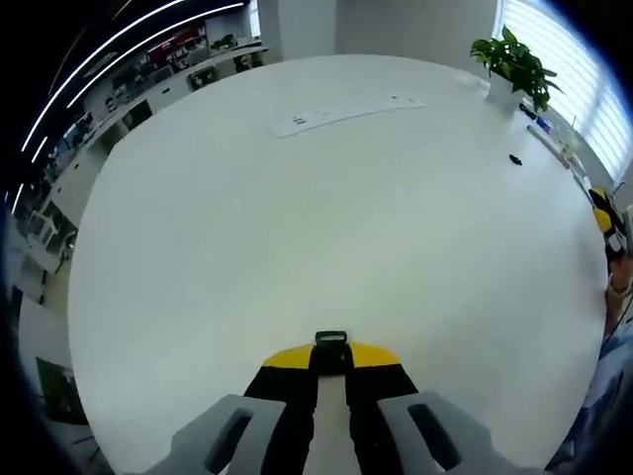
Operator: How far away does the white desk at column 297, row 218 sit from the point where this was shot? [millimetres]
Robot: Close to 165 millimetres.
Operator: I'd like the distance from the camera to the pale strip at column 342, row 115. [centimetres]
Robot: Close to 25.2 centimetres.
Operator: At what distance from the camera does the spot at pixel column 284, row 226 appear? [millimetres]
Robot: The camera is 161 millimetres from the spot at pixel column 284, row 226.
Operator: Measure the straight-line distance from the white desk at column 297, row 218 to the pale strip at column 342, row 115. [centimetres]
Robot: My estimate is 19.2 centimetres.
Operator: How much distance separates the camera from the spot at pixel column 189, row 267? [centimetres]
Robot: Depth: 14.5 centimetres.
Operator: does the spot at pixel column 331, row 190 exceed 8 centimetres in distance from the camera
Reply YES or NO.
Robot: YES.
